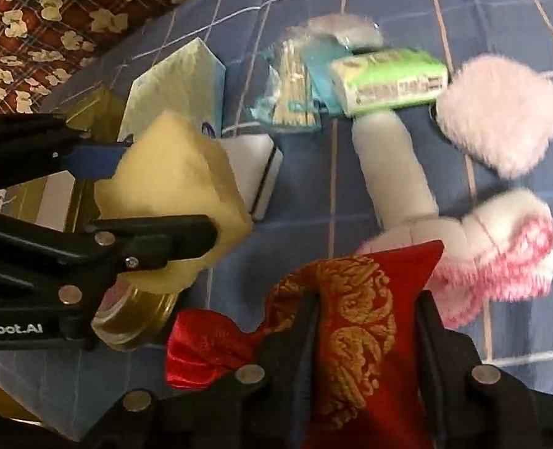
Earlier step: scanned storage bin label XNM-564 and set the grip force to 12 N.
Of point (340, 18) and point (123, 155), which lies nearer to the camera? Reply in plain English.

Pretty sure it's point (123, 155).

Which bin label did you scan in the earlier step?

The bin label scanned was XNM-564.

As seen in the photo, which lies farther from the camera: point (400, 335) or point (484, 46)? Reply in plain English.

Probably point (484, 46).

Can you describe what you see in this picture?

Black gripper jaws hold a pale yellow spongy piece and a red and gold cloth item above a blue checked sheet scattered with small boxes, a plastic packet and soft pink and white items.

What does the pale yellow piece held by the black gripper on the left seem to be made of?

It seems to be made of soft foam or sponge.

At what distance from the camera does point (340, 147) appear? No need to be exact. Reply in plain English.

Approximately 262 mm.

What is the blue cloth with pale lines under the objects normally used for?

It is normally used to cover a surface such as a bed or table.

Which is closer to where the photo was taken from, the white roll seen at (390, 167) or the pink-edged white cloth seen at (489, 254)? Reply in plain English.

The pink-edged white cloth.

